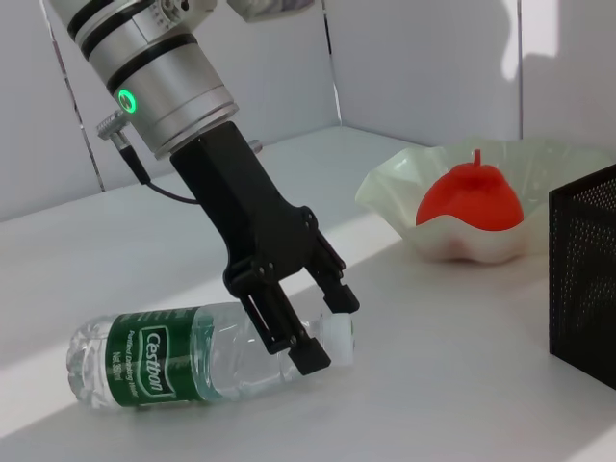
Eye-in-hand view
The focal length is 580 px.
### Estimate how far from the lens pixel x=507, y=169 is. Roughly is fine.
Roughly 596 millimetres.

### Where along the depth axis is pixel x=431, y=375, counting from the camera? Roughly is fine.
Roughly 367 millimetres.

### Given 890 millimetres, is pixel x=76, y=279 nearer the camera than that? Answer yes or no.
Yes.

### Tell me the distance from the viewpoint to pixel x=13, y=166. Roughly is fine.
Roughly 792 millimetres.

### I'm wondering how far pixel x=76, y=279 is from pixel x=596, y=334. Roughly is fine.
Roughly 472 millimetres.

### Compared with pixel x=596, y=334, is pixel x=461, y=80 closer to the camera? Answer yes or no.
No.

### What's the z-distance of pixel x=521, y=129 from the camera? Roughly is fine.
Roughly 655 millimetres.

